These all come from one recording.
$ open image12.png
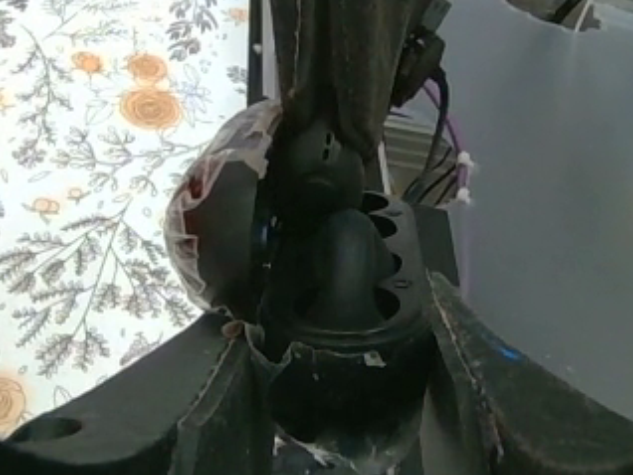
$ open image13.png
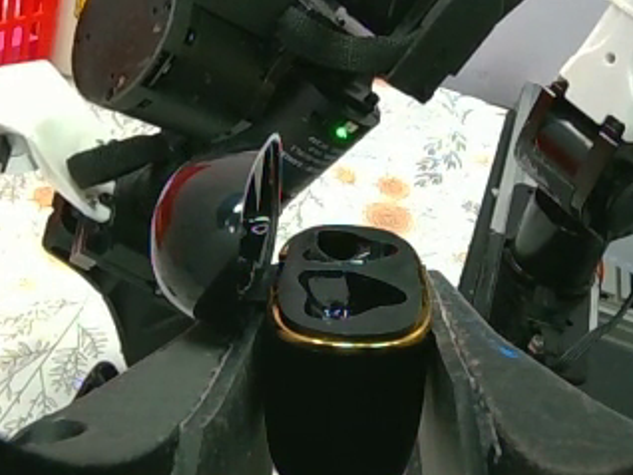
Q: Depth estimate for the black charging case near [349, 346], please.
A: 11.1 centimeters.
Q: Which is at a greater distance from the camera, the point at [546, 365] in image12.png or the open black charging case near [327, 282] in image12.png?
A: The point at [546, 365] in image12.png.
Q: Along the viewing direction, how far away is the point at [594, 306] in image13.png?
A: 54.1 centimeters.
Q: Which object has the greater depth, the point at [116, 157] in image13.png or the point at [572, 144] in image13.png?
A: The point at [572, 144] in image13.png.
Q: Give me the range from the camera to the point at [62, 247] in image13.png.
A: 34.1 centimeters.
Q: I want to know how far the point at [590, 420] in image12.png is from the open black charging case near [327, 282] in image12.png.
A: 4.6 centimeters.
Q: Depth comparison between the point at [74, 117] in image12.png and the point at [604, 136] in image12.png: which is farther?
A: The point at [604, 136] in image12.png.
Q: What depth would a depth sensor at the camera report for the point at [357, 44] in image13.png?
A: 28.5 centimeters.
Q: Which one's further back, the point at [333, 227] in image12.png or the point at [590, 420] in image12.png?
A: The point at [333, 227] in image12.png.
